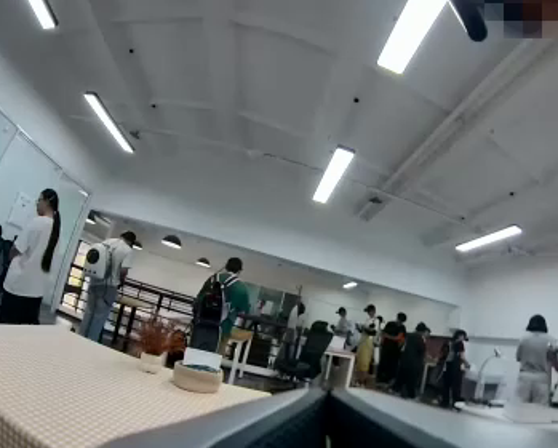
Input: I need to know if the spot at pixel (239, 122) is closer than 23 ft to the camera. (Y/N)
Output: Y
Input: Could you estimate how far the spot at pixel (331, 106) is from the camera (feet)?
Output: 9.8 ft
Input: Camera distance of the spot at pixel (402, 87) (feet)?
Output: 7.8 ft
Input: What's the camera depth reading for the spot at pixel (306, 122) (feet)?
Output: 11.1 ft
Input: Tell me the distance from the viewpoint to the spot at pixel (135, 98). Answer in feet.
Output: 11.4 ft
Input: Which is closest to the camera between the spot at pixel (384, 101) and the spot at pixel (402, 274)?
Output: The spot at pixel (384, 101)
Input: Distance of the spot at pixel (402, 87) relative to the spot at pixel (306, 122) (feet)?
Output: 4.6 ft
